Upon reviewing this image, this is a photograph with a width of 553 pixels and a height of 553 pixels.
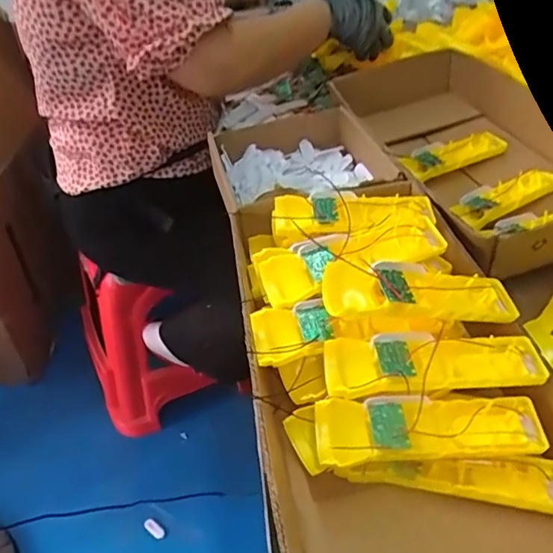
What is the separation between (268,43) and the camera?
2.634 feet

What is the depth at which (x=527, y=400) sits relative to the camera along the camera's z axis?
406 millimetres

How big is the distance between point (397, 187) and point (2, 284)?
3.499 ft

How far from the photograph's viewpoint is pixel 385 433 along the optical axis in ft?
1.283

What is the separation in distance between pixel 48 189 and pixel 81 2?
17.39 inches

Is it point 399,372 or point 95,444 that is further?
point 95,444

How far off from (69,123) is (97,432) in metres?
0.803

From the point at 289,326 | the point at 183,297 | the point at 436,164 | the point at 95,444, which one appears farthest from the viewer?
the point at 95,444

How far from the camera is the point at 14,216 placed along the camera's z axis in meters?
1.182

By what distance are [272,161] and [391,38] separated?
30.5 cm

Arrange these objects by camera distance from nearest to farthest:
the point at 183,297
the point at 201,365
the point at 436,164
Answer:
the point at 436,164
the point at 183,297
the point at 201,365

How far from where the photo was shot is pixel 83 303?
4.735 ft

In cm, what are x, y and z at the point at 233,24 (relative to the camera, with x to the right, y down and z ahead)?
(-5.7, -33.3, 70.9)

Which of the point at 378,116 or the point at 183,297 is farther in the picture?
the point at 183,297

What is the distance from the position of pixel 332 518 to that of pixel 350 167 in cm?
48.3

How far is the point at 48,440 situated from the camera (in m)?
1.337

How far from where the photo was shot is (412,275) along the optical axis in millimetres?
433

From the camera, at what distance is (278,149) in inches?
30.59

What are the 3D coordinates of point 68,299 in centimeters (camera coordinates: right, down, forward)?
(-54.8, 6.0, 141.5)

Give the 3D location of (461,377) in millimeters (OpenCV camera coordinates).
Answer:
(138, 75, 400)

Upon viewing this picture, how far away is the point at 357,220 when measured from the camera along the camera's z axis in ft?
1.810

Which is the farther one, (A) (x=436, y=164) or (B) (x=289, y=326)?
(A) (x=436, y=164)

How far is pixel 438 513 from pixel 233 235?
1.037 ft
